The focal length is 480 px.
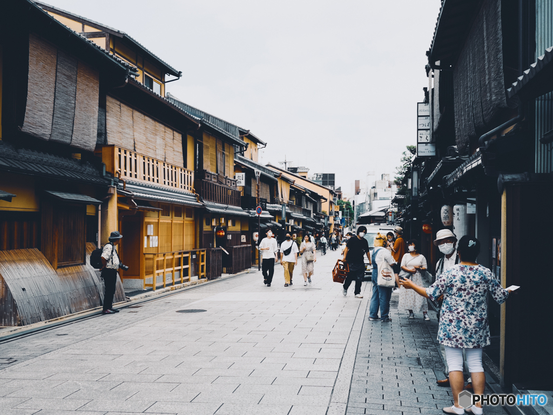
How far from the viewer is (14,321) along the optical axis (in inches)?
369

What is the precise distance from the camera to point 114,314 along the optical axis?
11.5 meters

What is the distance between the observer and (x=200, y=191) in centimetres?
2048

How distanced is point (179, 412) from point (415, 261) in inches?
254

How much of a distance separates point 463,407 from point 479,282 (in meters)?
1.29

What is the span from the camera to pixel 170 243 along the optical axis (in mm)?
18141

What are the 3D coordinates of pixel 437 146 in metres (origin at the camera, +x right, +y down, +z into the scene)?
(5.95, -2.26, 17.89)

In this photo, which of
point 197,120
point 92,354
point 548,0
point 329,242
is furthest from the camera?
point 329,242

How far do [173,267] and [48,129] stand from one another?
7167 millimetres

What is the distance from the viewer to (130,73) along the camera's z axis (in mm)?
13867

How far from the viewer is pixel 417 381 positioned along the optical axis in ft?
20.1

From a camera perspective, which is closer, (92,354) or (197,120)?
(92,354)

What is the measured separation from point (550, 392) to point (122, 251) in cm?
1364

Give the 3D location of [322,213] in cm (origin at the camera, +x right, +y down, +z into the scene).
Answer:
(677, 92, 7188)

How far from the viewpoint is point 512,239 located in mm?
5488

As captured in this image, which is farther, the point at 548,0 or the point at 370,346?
the point at 370,346

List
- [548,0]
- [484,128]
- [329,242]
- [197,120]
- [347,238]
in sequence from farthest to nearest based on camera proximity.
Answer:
[329,242] > [197,120] > [347,238] > [484,128] > [548,0]

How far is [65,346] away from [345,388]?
4957 millimetres

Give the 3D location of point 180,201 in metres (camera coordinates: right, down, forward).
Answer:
(-3.42, -0.22, 17.19)

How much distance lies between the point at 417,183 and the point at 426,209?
1443mm

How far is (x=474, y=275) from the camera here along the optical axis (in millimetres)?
4922

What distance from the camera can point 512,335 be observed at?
5.44 metres

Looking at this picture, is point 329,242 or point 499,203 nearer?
point 499,203
